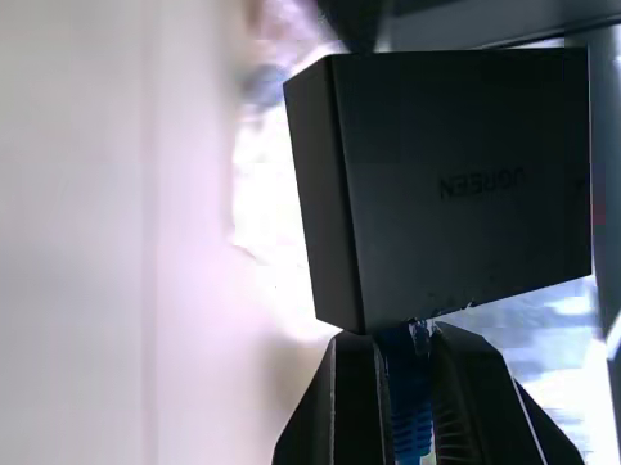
> Would you mind estimating how wide the black box at x=441, y=162 is, in centimeters?
Approximately 5.9 cm
> Let me know the depth of the black box at x=441, y=162. Measure in centimeters.
Approximately 9.1 cm
